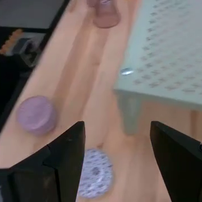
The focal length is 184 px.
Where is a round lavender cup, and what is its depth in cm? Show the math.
Pixel: (37, 114)
Opposite edges: (16, 115), (56, 115)
Size in pixels = 56 - 16 = 40 px
True size: about 6.3 cm
Distance = focal length * true size / size in pixels = 184 * 6.3 / 40 = 29.0 cm
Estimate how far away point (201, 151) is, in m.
0.069
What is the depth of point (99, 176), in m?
0.233
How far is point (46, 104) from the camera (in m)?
0.299
